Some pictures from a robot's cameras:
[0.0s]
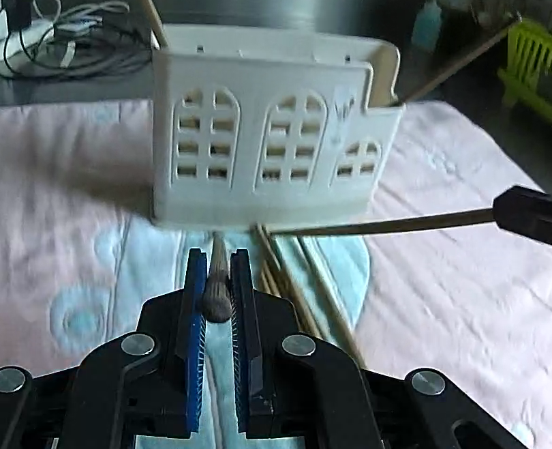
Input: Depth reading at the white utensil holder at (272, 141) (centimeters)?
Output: It's 29.0 centimetres away.
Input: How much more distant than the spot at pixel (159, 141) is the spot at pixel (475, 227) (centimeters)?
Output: It's 11.8 centimetres farther away.
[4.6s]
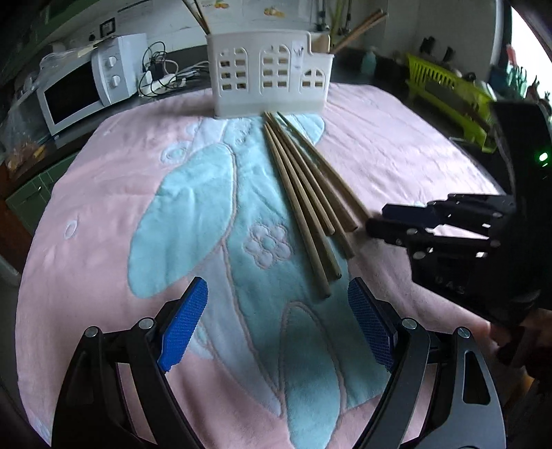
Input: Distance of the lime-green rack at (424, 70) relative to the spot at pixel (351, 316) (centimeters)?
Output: ~86.0 centimetres
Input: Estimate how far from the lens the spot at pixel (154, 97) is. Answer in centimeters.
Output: Depth: 47.7 centimetres.
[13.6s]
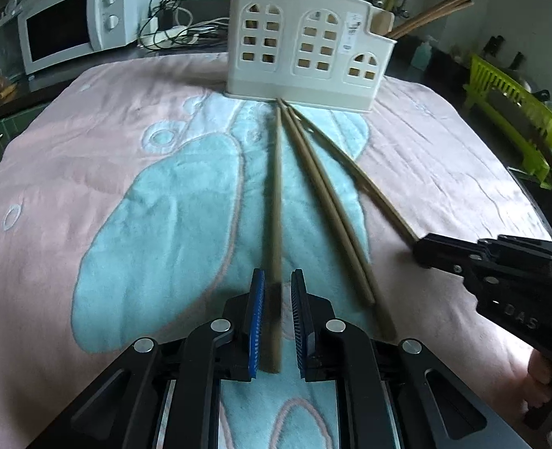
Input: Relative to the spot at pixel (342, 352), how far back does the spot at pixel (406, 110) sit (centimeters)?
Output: 26.6 centimetres, approximately.
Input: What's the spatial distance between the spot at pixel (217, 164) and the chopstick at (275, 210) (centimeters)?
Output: It's about 6.4 centimetres.
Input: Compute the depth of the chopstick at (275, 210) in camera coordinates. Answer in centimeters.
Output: Somewhere near 16.8 centimetres.
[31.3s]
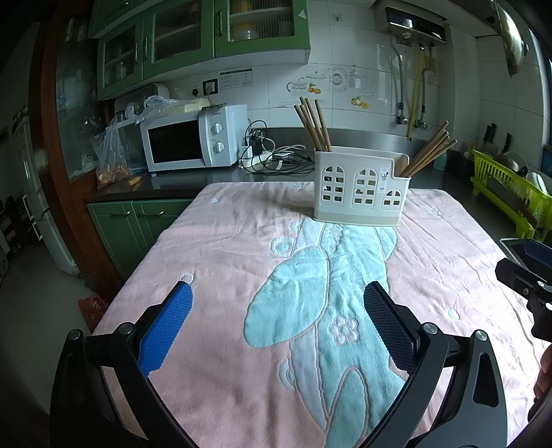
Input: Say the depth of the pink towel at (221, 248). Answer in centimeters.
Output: 36.2 centimetres, roughly.
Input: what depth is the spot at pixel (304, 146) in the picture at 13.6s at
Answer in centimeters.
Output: The depth is 21.2 centimetres.
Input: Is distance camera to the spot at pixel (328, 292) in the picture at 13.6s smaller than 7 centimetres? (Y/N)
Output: N
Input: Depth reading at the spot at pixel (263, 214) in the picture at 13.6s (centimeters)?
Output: Looks like 16.8 centimetres.
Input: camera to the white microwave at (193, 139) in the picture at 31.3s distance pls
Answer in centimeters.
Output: It's roughly 76.1 centimetres from the lens.
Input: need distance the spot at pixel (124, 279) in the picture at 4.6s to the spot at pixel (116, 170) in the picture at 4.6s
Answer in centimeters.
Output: Around 17.1 centimetres, point to point.
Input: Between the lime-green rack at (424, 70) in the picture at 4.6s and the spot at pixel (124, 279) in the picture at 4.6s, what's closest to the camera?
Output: The spot at pixel (124, 279) in the picture at 4.6s, by the look of it.
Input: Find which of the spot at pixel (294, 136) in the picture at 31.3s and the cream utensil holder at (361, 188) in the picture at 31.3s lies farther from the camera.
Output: The spot at pixel (294, 136) in the picture at 31.3s, I'd say.
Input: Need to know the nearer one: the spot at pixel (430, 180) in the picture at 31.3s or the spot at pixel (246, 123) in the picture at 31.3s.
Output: Closer: the spot at pixel (430, 180) in the picture at 31.3s
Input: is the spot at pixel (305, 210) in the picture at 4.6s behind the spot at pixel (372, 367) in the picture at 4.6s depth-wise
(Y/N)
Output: Y
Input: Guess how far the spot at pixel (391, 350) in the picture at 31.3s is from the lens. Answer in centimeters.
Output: It's 7.0 centimetres away.
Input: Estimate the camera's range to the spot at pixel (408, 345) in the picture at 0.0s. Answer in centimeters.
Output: Roughly 27.7 centimetres from the viewpoint.
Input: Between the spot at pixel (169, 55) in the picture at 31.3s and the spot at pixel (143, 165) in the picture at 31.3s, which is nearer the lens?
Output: The spot at pixel (169, 55) in the picture at 31.3s, it seems.
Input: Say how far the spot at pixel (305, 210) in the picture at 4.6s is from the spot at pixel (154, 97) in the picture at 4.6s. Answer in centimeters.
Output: Roughly 61.2 centimetres.
